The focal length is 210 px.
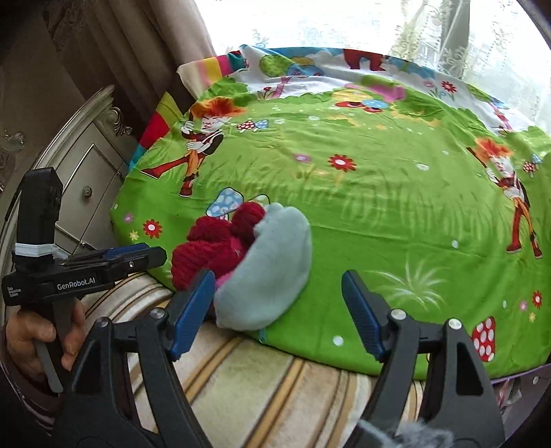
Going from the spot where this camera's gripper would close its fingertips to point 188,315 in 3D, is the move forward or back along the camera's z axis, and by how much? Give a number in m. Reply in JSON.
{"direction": "back", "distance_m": 0.052}

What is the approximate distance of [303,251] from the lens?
191 mm

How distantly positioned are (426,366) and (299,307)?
15.3 centimetres

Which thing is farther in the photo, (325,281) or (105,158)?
(105,158)

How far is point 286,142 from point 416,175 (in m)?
0.208

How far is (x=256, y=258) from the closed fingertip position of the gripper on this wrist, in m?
0.037

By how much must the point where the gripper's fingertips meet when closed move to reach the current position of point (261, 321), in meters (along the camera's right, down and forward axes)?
(-0.016, 0.058, 0.040)

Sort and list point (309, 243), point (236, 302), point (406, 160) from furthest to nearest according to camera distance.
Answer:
1. point (406, 160)
2. point (309, 243)
3. point (236, 302)

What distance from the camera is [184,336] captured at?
2.68 inches

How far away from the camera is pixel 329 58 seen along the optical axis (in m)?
0.442

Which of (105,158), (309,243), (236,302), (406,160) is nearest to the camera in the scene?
(236,302)

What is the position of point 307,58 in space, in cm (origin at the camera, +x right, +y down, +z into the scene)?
(8.0, -43.3, 46.7)

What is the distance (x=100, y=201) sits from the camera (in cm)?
37.8

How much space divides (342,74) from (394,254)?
1.518ft

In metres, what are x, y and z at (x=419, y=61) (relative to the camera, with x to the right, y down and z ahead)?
(0.374, -0.407, 0.354)

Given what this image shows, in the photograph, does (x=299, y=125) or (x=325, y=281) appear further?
(x=299, y=125)

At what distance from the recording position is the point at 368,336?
0.070 metres

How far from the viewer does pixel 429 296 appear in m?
0.170

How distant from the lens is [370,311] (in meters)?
0.075

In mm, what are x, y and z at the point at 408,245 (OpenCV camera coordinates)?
(147, 35, 204)

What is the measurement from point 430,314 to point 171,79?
559mm

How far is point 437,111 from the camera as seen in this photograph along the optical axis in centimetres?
30.4

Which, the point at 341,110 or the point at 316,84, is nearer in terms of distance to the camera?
the point at 341,110

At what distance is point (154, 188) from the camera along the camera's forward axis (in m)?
0.306

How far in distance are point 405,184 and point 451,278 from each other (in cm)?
13.8

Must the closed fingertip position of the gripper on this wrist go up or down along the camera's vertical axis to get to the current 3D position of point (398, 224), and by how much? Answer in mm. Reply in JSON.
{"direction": "up", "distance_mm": 25}

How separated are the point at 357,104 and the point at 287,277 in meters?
0.370
